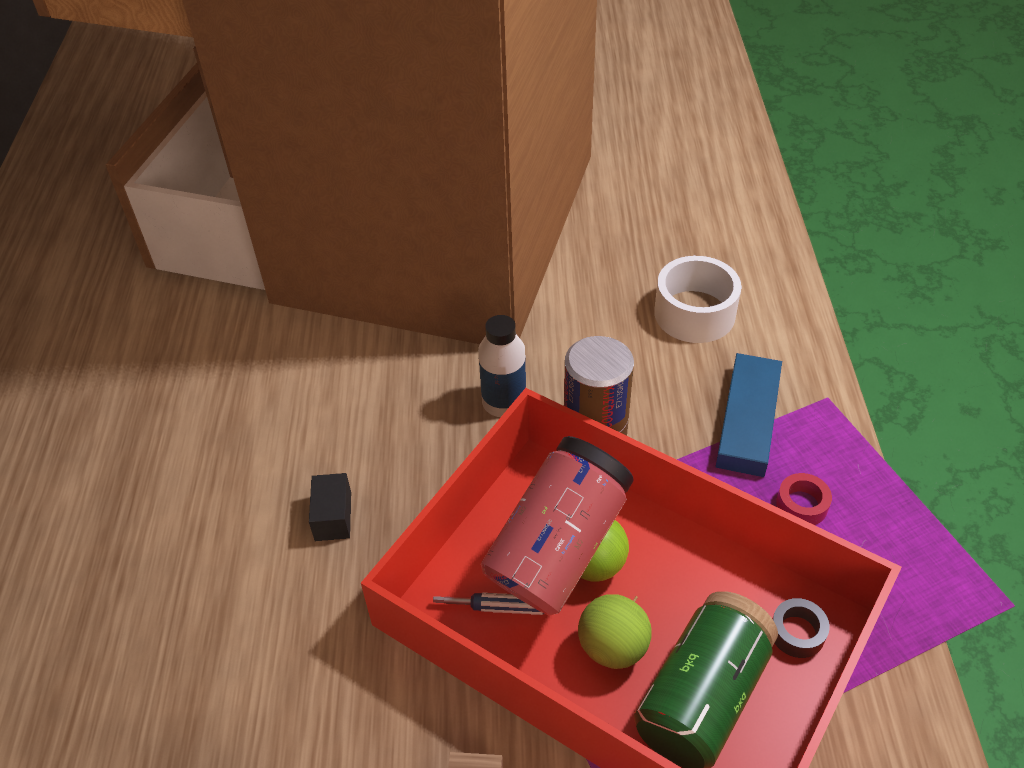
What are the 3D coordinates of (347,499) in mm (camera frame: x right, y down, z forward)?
(-160, 112, 990)

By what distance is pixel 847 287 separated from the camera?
214.9 cm

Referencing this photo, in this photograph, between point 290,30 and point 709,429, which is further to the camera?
point 709,429

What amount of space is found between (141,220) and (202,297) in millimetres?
111

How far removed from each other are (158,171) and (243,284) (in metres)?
0.162

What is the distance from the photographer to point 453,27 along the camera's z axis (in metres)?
0.861

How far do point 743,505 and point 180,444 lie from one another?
57.9cm

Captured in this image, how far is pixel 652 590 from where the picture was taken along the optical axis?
3.073 feet

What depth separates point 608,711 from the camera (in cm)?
86.2

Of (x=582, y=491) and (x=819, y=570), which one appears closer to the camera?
(x=582, y=491)

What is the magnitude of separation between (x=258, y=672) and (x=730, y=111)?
0.993m

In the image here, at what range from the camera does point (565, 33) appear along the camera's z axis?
3.541 feet

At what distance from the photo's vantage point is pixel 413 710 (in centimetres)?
87.1

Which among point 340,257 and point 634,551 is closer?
point 634,551

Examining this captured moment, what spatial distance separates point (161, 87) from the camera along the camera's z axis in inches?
59.75

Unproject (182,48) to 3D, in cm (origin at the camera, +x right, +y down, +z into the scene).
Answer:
(-51.4, -52.4, 158.9)

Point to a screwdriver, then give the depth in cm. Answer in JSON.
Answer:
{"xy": [491, 603], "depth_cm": 91.5}

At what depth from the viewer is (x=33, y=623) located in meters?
0.936
